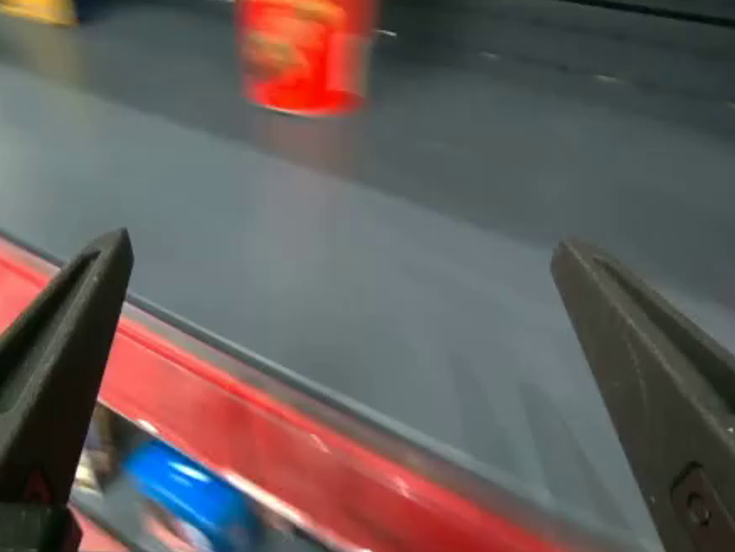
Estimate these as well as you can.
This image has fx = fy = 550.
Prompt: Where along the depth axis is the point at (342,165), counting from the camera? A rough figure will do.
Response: 300 millimetres

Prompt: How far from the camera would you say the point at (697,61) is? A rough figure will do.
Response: 358 millimetres

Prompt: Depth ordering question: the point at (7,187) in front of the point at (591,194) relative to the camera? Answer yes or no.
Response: Yes

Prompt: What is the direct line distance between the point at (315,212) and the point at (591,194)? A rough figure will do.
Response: 148 millimetres

